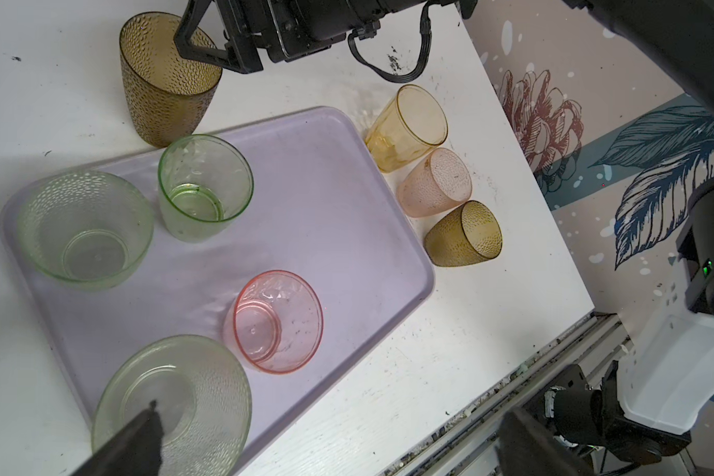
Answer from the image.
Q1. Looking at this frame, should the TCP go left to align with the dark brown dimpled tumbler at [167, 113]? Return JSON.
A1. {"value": true}

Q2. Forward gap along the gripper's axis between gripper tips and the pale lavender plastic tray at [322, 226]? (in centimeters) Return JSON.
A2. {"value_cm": 30.8}

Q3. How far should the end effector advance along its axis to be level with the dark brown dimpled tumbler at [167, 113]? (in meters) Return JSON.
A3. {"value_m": 0.239}

